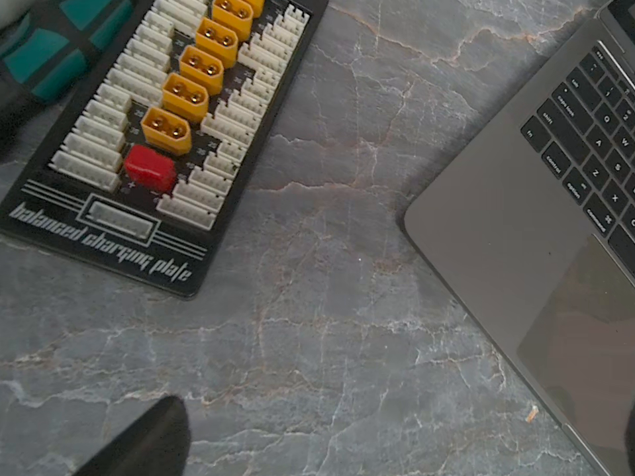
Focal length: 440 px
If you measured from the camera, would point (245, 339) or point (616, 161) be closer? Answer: Point (245, 339).
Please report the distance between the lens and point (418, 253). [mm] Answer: 217 millimeters.
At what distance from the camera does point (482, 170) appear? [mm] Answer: 223 millimeters.
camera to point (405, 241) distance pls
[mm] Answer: 217 millimeters.
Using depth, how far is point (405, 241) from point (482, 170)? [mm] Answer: 56 millimeters.
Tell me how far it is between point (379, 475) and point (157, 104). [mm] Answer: 167 millimeters.
